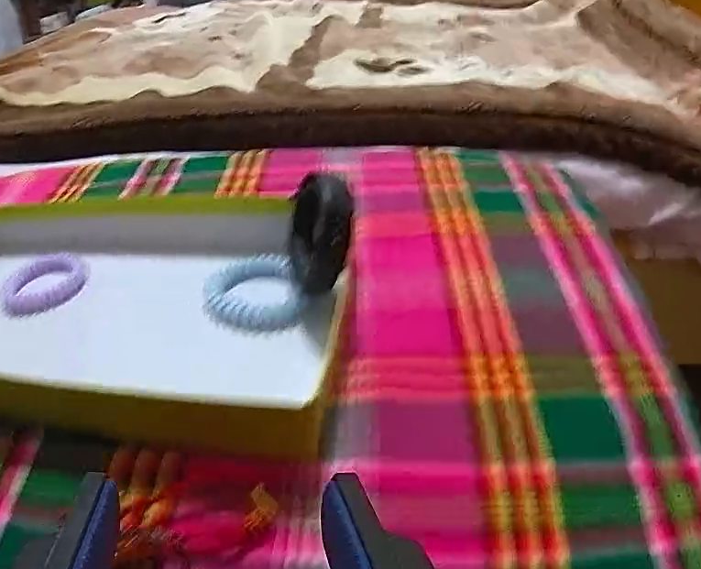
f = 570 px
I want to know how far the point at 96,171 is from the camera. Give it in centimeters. It's about 42.9 cm away.
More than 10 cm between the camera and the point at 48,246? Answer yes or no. Yes.
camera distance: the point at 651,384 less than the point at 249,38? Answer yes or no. Yes.
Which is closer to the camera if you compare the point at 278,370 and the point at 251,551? The point at 251,551 is the nearer one.
